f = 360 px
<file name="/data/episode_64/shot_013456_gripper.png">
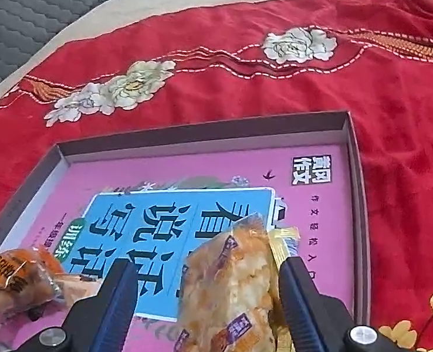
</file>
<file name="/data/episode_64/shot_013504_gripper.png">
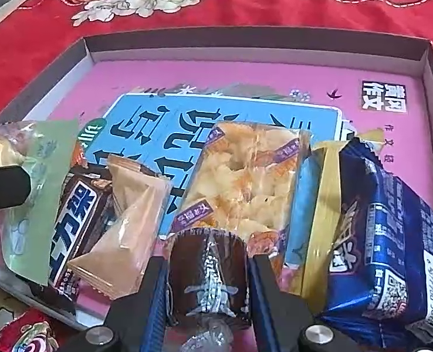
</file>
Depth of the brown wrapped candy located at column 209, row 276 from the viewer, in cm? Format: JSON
{"value_cm": 10.4}
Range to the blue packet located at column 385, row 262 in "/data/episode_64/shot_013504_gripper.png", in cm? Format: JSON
{"value_cm": 9.7}
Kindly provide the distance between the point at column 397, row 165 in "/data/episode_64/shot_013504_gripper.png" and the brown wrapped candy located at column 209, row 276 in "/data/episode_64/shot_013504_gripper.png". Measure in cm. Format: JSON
{"value_cm": 12.8}
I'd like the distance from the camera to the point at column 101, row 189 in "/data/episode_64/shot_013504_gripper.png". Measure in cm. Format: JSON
{"value_cm": 17.8}
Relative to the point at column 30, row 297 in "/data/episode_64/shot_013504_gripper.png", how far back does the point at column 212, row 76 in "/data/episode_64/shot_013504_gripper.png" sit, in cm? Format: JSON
{"value_cm": 13.1}
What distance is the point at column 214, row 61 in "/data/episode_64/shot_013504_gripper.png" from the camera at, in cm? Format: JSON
{"value_cm": 27.9}
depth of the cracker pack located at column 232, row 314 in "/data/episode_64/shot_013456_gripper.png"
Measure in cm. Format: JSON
{"value_cm": 14.9}
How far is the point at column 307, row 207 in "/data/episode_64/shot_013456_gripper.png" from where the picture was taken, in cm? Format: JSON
{"value_cm": 24.6}
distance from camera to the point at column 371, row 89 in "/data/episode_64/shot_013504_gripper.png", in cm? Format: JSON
{"value_cm": 22.1}
